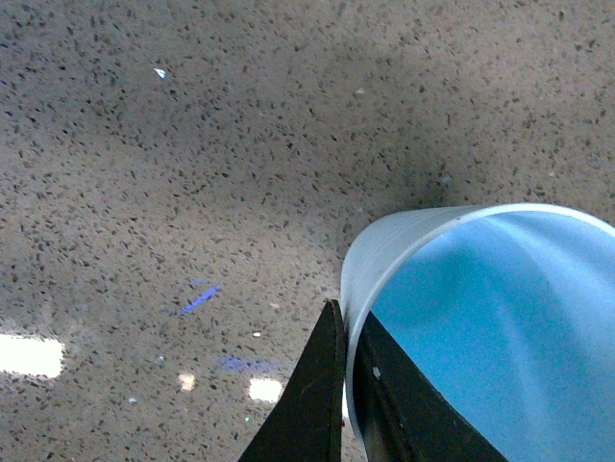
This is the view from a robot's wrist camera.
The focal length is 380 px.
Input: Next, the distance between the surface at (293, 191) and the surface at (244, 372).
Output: 8.2 centimetres.
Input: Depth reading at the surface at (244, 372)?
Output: 17.0 centimetres.
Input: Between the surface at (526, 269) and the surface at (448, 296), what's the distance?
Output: 4.9 centimetres.
